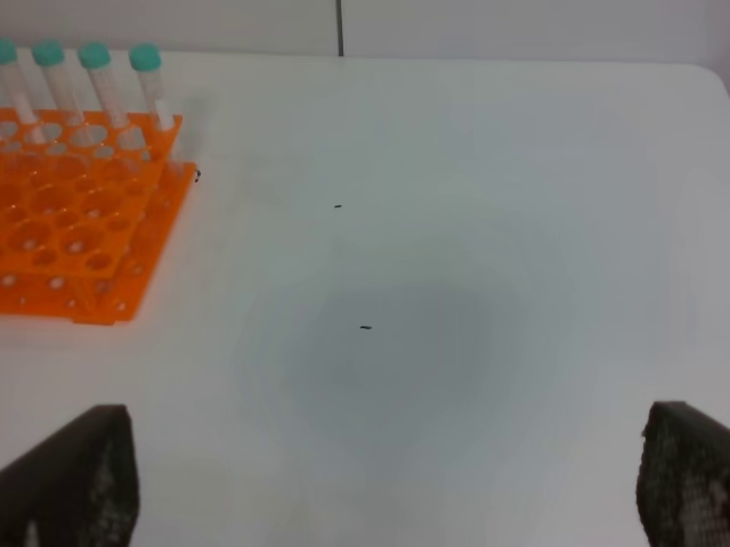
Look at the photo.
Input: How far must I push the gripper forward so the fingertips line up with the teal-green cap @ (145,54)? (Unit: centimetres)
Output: Something like 40.6 cm.
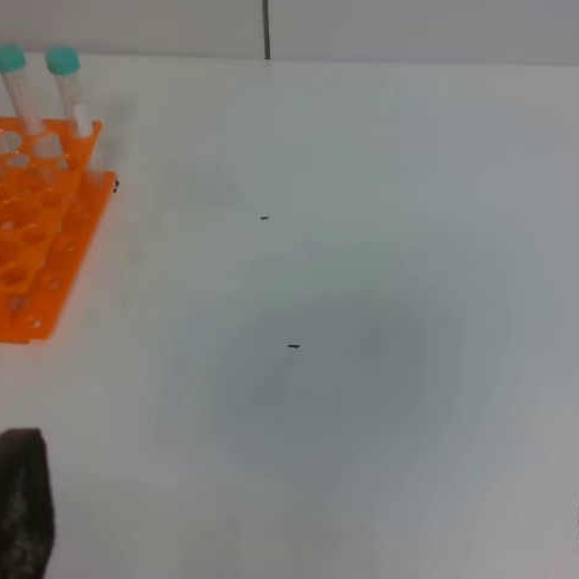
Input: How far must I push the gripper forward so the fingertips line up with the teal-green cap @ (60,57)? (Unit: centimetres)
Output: Something like 40.5 cm.
